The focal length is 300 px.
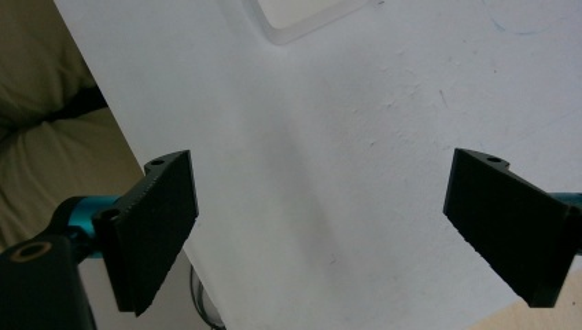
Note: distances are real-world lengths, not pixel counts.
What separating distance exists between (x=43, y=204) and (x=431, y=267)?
415mm

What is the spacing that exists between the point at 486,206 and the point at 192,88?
0.669 feet

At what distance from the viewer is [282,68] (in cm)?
22.9

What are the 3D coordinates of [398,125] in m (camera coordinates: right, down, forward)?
(0.085, -0.031, 0.235)

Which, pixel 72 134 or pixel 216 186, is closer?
pixel 216 186

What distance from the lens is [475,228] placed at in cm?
9.1

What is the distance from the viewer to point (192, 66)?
226mm

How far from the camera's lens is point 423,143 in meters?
0.237

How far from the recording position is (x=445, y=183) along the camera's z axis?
23.9cm

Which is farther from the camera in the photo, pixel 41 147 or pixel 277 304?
pixel 41 147

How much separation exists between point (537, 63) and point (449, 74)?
0.075 metres

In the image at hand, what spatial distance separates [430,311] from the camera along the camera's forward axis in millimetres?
240

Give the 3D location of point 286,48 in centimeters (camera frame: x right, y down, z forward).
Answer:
(-0.3, -8.9, 22.9)

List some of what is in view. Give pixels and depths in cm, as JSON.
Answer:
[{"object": "strip", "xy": [302, 18], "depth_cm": 20.2}]

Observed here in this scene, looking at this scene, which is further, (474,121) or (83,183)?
(83,183)

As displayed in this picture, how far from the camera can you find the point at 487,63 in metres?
0.239

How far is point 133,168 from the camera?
1.151ft

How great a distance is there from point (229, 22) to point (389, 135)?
15.0 cm
